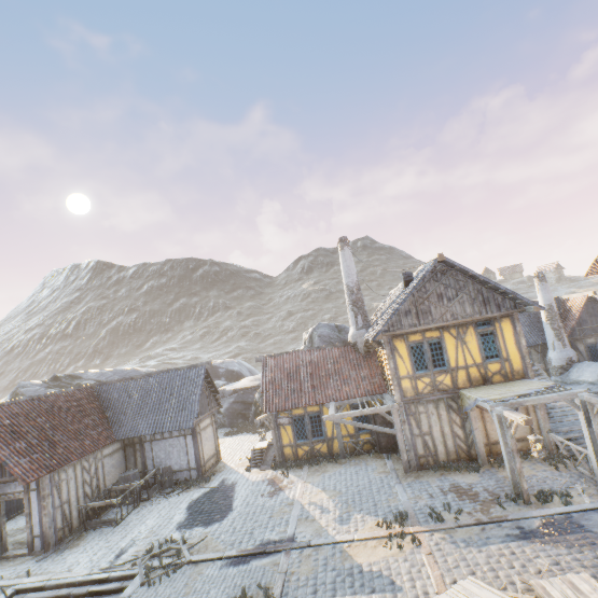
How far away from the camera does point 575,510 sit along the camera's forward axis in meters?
10.2

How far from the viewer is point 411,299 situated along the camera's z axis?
15.4 m

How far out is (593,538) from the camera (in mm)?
9049

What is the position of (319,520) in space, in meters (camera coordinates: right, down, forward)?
(0.73, 7.94, 12.35)

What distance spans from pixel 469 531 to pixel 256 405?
21.0 m

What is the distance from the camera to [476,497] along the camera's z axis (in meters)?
12.0

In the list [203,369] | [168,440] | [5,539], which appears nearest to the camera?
[5,539]

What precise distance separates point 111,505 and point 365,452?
1271cm

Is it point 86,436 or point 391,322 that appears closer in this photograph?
point 391,322

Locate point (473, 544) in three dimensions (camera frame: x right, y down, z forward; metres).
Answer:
(4.86, 6.86, 9.64)

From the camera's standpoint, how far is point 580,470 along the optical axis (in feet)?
40.8

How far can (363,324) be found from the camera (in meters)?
20.4

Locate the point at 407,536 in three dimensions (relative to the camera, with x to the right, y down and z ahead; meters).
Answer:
(3.32, 7.25, 10.56)

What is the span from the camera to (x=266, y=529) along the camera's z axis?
1242cm

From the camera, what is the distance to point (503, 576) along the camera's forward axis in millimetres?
8314

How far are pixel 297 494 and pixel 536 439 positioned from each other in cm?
945

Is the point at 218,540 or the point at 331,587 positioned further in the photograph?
the point at 218,540

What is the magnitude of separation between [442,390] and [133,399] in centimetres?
1677

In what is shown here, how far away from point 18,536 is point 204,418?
30.3ft

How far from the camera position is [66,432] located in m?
16.6

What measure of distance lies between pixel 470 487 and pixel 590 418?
4.67 m

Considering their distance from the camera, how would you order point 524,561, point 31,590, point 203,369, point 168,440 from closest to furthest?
point 524,561 < point 31,590 < point 168,440 < point 203,369
